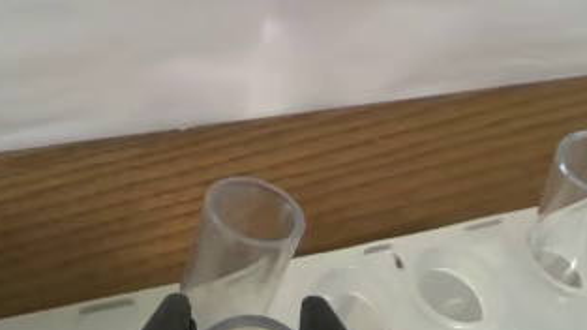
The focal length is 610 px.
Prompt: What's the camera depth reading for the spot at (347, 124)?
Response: 31.2 centimetres

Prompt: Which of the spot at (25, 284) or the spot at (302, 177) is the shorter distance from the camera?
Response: the spot at (25, 284)

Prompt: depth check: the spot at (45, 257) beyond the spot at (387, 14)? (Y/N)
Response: N

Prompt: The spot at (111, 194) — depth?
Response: 25.3 centimetres

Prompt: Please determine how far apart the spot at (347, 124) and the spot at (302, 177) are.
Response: 4.8 centimetres

